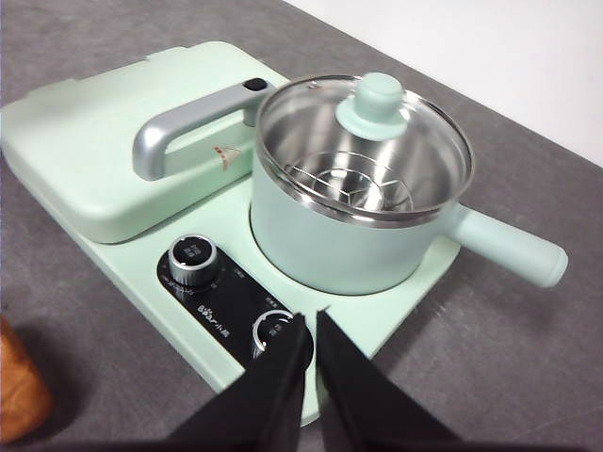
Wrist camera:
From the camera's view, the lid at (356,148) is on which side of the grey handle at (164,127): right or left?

right

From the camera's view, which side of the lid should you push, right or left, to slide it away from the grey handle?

left

